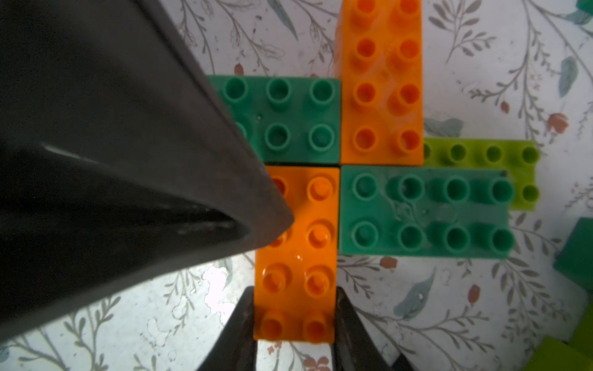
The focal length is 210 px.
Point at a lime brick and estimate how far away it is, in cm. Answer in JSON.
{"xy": [513, 156], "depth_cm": 10.2}
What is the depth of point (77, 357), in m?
0.115
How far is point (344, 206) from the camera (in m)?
0.086
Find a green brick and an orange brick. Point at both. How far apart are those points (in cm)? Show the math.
Green brick: pixel (410, 211), depth ~ 8.5 cm
Orange brick: pixel (295, 264), depth ~ 8.5 cm
Offset across the image ~ 5.1 cm
Depth offset = 8.5 - 8.5 = 0.0 cm
Distance = sqrt(offset across the image**2 + depth offset**2) = sqrt(5.1**2 + 0.0**2) = 5.1 cm
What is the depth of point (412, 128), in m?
0.084
